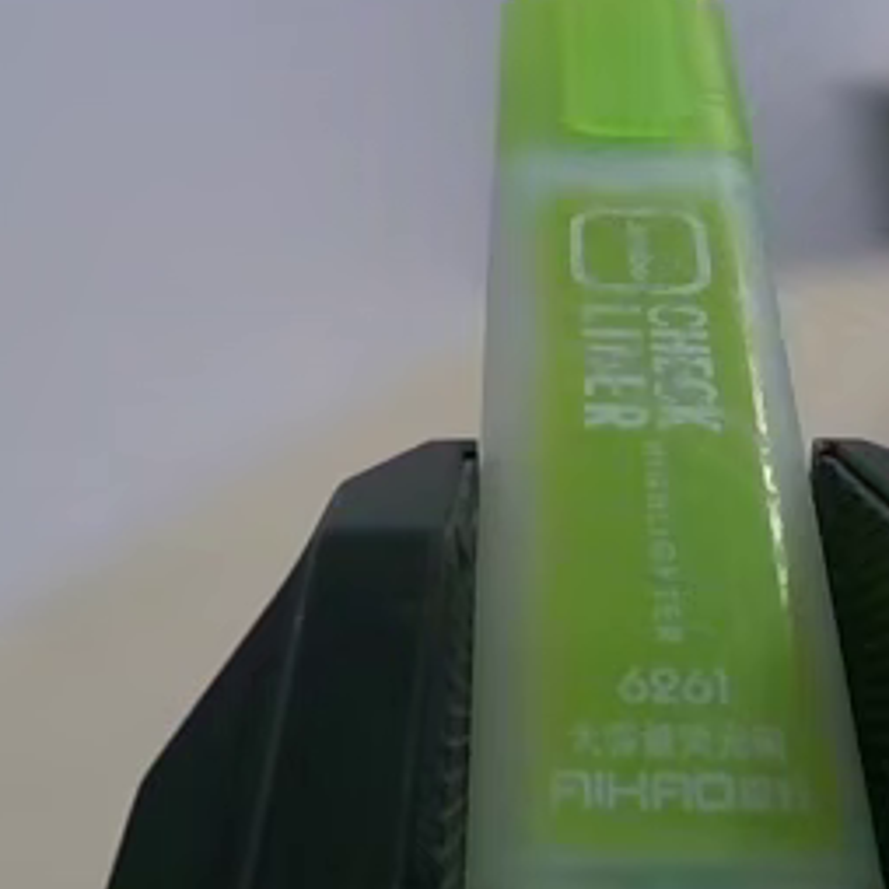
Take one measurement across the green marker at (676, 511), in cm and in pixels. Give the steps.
Actual span ≈ 2.1 cm
Edges: (481, 511), (810, 511)
Apparent span = 810 - 481 = 329 px
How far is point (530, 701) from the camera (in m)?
0.079
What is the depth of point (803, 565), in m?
0.086
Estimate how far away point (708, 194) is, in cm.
11.2
